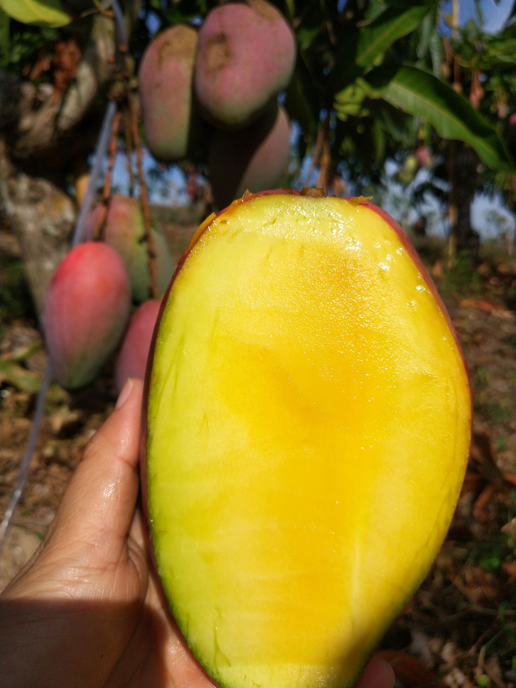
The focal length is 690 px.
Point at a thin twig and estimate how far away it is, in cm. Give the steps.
Position in the image: (144, 198)
Opposite edges: (129, 91), (156, 297)
Span in pixels = √((156 − 129)² + (297 − 91)²) = 208 px
True span ≈ 16.7 cm
Distance from the camera = focal length × true span / span in pixels = 690 × 16.7 / 208 = 55.4 cm
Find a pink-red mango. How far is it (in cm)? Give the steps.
Position in the image: (85, 311)
Opposite edges: (70, 388), (99, 241)
Span in pixels = √((99 − 70)² + (388 − 241)²) = 150 px
True span ≈ 11.6 cm
Distance from the camera = focal length × true span / span in pixels = 690 × 11.6 / 150 = 53.4 cm
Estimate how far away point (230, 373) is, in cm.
38.9
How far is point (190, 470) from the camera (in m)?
0.379
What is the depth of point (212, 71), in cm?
51.6
